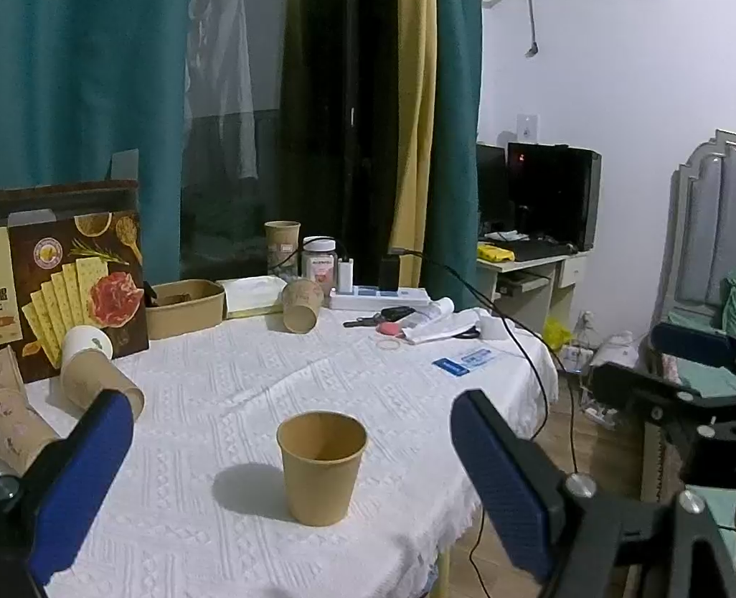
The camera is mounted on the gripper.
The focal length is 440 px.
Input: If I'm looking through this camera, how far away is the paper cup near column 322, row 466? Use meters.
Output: 0.298 meters or so.
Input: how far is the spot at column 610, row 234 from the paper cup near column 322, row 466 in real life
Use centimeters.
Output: My estimate is 215.5 centimeters.
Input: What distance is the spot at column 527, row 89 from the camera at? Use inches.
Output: The camera is 79.9 inches from the spot at column 527, row 89.
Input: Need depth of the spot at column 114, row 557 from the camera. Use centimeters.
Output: 25.0 centimeters from the camera.
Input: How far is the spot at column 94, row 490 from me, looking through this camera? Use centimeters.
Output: Roughly 8.6 centimeters.
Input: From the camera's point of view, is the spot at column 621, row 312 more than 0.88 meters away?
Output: yep
